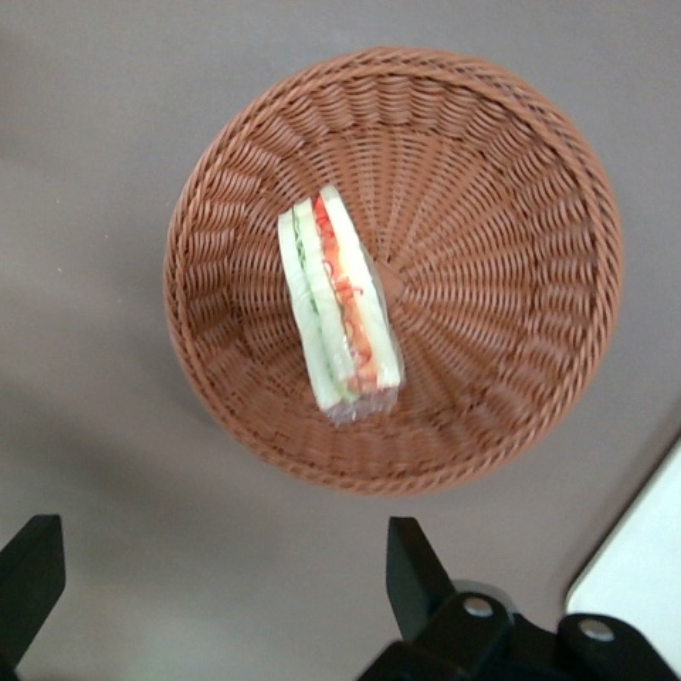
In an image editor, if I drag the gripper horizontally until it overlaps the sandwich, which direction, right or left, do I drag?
Right.
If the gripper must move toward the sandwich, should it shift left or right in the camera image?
Right.
